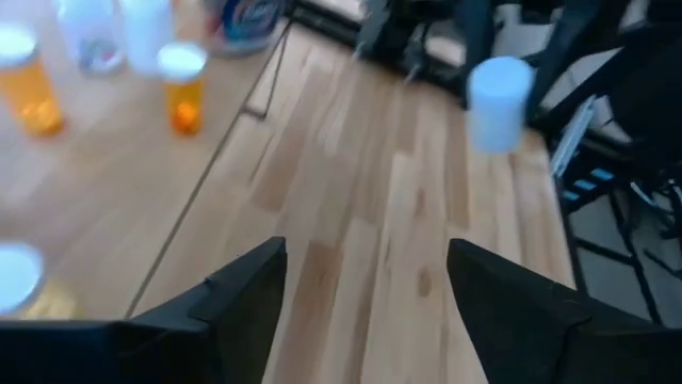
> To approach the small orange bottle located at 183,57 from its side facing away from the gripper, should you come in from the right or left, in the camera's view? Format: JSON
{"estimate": "left"}
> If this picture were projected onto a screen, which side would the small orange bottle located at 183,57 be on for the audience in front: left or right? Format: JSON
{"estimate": "left"}
